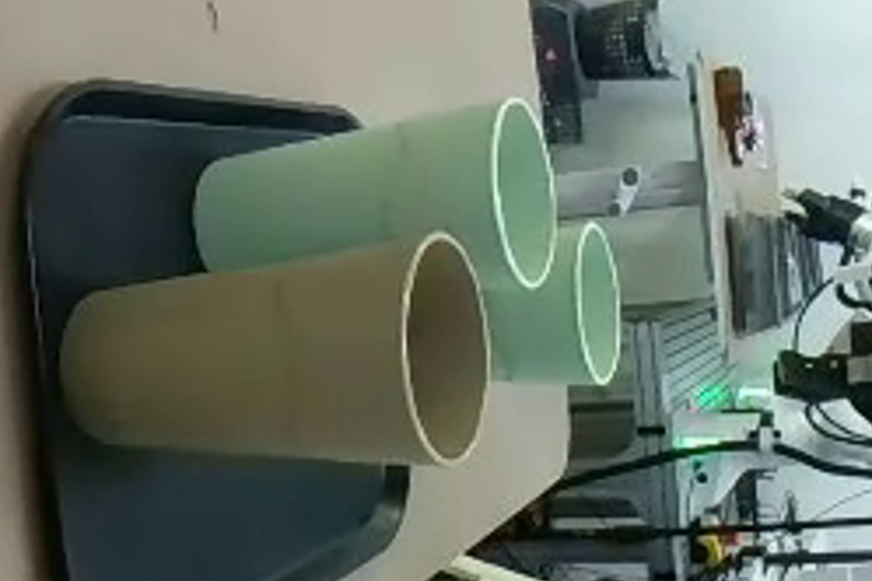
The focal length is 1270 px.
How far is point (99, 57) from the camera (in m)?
0.53
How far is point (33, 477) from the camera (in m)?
0.48
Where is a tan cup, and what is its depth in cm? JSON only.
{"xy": [337, 358], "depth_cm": 43.9}
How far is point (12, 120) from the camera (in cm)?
47.9
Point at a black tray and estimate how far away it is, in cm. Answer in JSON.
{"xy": [180, 551], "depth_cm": 57.0}
